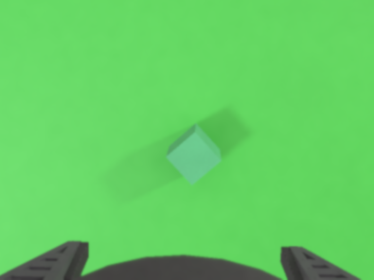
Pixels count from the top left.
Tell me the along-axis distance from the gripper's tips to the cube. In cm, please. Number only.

10.9

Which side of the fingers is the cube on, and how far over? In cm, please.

0.4 right

